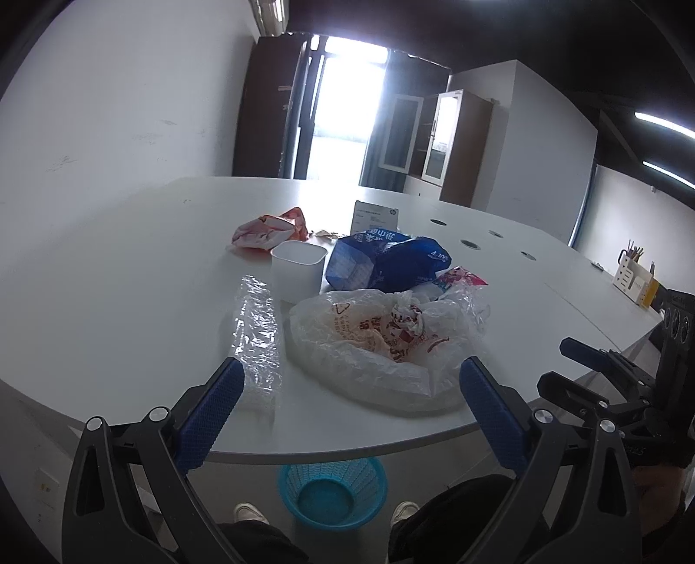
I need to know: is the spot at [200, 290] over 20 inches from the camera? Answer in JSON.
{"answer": false}
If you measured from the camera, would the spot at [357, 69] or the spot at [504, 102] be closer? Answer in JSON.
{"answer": "spot at [504, 102]"}
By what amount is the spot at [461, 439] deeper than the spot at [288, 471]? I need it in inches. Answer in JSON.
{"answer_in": 15.0}
